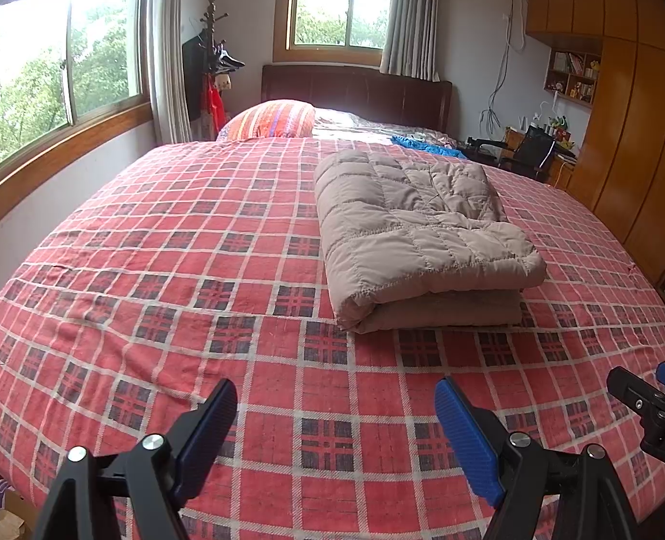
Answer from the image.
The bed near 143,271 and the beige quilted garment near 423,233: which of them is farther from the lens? Farther: the bed
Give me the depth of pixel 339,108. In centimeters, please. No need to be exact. Roughly 258 cm.
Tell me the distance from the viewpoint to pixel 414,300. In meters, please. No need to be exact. It's 0.29 m away.
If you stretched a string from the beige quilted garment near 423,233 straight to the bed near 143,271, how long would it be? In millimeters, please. They're about 367 mm apart.
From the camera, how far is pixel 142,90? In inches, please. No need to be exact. The depth is 61 in.
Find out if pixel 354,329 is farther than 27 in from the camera no
